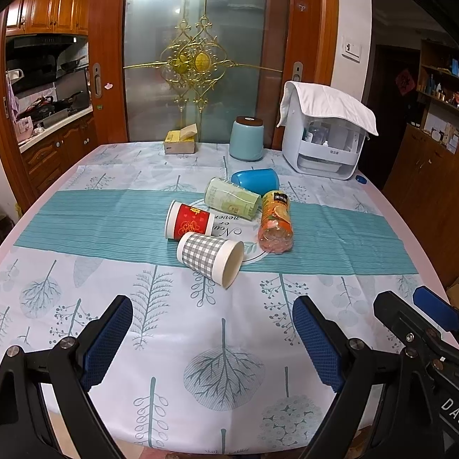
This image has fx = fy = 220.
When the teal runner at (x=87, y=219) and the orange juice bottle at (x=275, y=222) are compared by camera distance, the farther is the teal runner.
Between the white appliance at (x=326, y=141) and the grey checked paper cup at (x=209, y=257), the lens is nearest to the grey checked paper cup.
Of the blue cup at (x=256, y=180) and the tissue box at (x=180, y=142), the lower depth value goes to the blue cup.
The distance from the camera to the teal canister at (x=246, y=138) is 61.6 cm.
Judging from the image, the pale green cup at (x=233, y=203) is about 11.2 cm long.
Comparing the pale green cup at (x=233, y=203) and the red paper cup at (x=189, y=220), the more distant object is the pale green cup.
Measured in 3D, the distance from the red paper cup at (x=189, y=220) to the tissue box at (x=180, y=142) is 42.3 cm.
